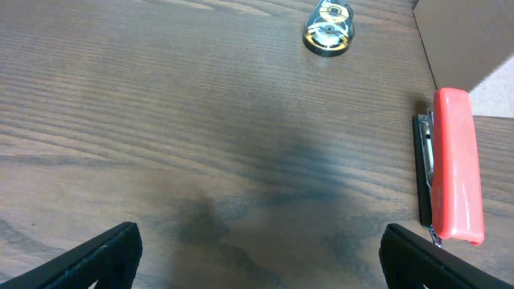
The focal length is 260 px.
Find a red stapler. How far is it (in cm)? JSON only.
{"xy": [445, 137], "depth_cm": 16.4}
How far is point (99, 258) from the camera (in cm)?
7.3
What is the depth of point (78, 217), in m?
0.17
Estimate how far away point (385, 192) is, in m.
0.18
